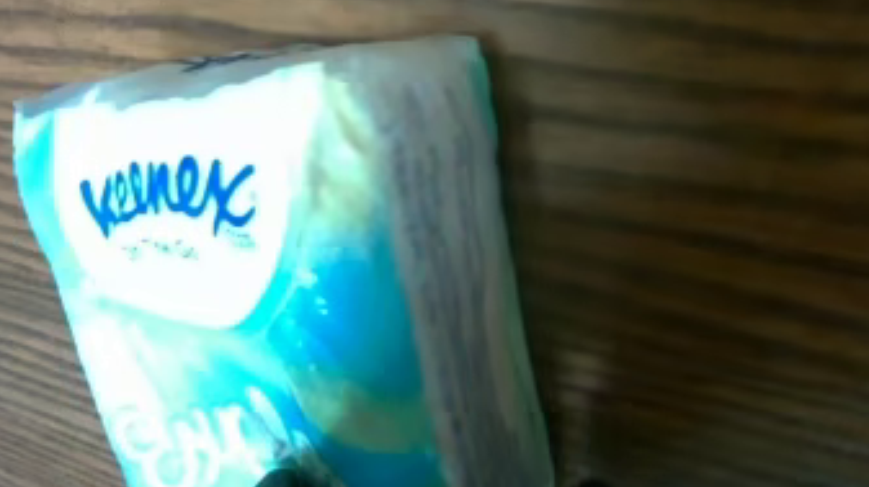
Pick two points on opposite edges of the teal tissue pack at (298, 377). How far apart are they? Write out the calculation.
Physical size ~ 5.1 cm
Edge pixels: (99, 410), (524, 341)
Size in pixels = sqrt((524 - 99)**2 + (410 - 341)**2) = 431 px
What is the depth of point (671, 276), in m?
0.092
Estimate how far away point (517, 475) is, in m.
0.094
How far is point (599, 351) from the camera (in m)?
0.100
